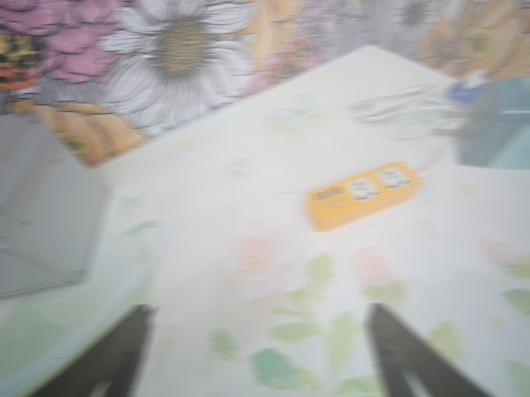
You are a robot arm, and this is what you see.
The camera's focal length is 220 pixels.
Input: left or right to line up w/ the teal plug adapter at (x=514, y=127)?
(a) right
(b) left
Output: a
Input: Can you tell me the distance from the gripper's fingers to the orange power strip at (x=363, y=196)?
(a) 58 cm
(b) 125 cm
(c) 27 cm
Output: c
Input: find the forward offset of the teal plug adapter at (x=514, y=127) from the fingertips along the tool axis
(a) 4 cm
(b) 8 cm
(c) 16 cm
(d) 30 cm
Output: a
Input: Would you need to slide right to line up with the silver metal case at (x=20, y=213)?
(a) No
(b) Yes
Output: a
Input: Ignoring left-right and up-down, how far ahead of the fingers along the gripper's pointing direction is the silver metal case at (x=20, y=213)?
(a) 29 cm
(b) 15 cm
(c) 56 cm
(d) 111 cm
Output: b
